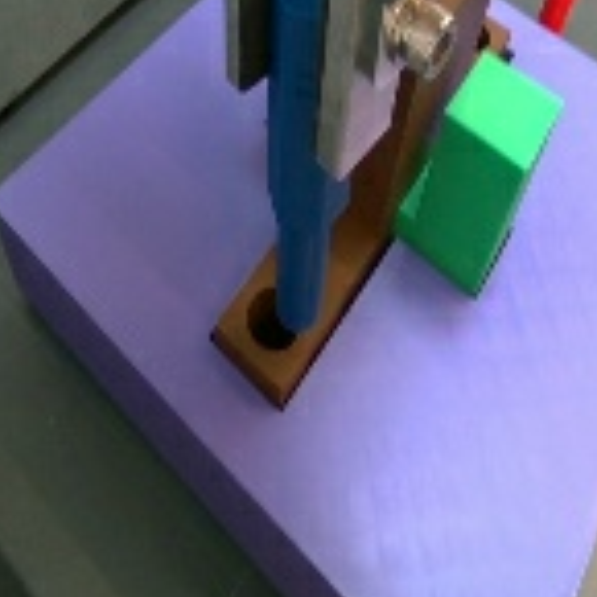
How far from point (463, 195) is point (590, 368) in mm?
69

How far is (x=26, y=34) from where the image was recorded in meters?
0.34

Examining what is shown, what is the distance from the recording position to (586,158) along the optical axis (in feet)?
0.93

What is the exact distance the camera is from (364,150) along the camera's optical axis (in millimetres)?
143

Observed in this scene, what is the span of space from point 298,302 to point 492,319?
0.09 meters

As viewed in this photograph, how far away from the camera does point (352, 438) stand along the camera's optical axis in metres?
0.22

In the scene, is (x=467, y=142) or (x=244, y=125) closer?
(x=467, y=142)

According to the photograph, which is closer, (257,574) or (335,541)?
(335,541)

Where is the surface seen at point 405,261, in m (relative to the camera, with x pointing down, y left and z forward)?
(-0.011, -0.042, 0.254)

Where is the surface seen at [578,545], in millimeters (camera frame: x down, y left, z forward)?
(58, -89, 215)

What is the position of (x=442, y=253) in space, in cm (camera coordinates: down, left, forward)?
(-1.3, -5.4, 24.7)

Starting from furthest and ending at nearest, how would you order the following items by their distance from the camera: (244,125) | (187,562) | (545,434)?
1. (244,125)
2. (187,562)
3. (545,434)

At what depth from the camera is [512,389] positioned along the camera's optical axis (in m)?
0.24

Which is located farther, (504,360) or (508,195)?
(504,360)

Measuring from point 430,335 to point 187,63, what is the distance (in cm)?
14.2

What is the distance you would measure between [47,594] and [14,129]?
0.609ft

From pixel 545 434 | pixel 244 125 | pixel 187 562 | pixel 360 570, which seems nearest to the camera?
pixel 360 570

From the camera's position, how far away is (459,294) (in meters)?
0.25

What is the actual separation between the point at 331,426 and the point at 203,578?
73 mm

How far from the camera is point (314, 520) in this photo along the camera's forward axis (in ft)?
0.69

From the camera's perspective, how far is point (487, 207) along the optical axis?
222 mm

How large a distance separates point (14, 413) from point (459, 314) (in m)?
0.18

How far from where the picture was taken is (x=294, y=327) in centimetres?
20.9
